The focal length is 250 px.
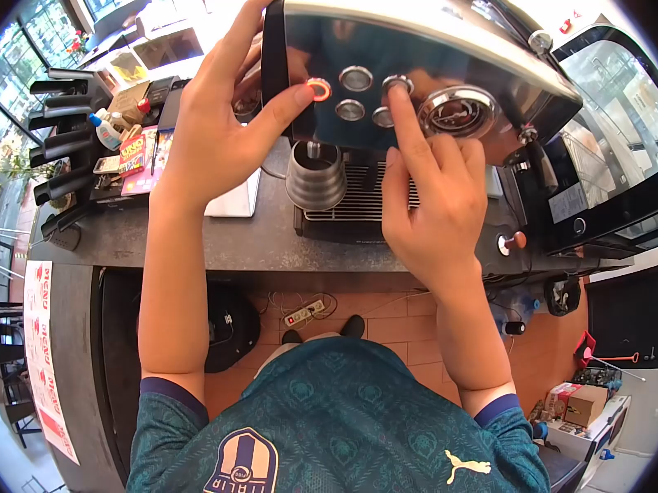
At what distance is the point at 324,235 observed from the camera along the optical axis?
465mm

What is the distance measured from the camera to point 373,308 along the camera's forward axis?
4.547ft

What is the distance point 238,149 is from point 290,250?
1.365 ft

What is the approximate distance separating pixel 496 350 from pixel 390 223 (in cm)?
21.1

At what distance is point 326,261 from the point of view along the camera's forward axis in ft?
1.82

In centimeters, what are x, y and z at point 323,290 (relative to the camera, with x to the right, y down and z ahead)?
(-3.2, 24.1, 136.9)

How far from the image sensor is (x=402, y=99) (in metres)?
0.14

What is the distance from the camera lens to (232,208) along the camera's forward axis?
52.1 centimetres

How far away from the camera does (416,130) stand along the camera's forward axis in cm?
14.8

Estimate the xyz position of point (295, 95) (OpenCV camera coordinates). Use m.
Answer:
(-0.022, -0.104, 0.150)

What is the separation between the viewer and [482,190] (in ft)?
0.56

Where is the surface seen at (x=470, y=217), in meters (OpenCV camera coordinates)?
(0.104, -0.022, 0.164)

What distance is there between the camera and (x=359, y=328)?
1.30 meters

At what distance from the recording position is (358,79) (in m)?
0.14
